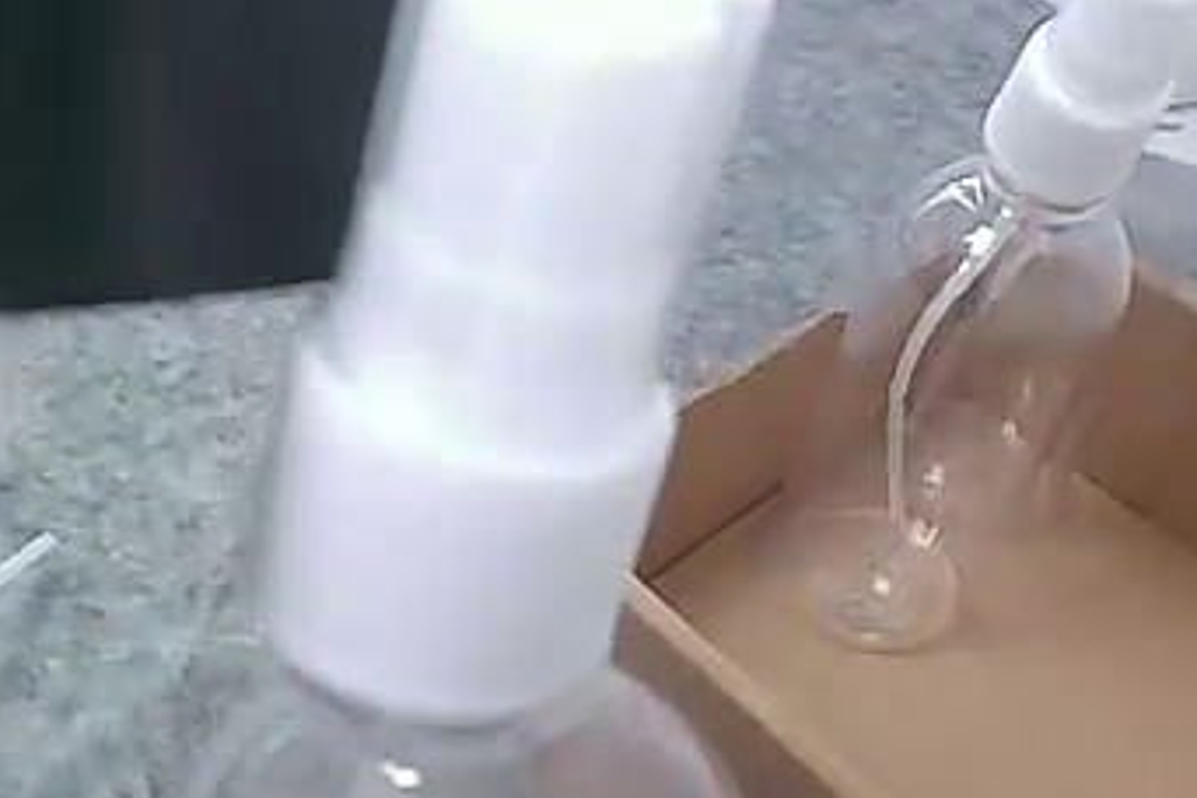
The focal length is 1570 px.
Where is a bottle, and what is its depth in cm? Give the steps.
Position in the image: (967, 355)
Edge pixels: (899, 224), (1117, 320)
Size in pixels = √((1117 − 899)² + (320 − 224)²) = 238 px
Actual size ≈ 4.5 cm
Depth = focal length × actual size ÷ size in pixels = 1570 × 4.5 ÷ 238 = 29.7 cm
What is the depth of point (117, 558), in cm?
30.1
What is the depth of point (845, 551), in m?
0.327
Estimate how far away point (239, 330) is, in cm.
34.3
